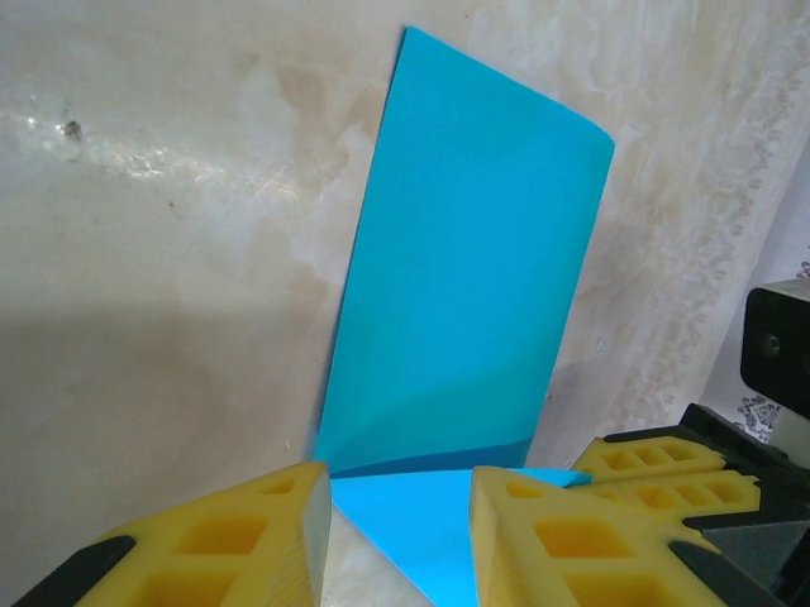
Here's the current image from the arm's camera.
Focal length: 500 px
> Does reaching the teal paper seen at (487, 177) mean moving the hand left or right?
right
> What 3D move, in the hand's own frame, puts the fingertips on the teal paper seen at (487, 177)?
right 2.3 cm / up 4.5 cm / forward 6.3 cm
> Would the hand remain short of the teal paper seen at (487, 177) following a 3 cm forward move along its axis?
yes
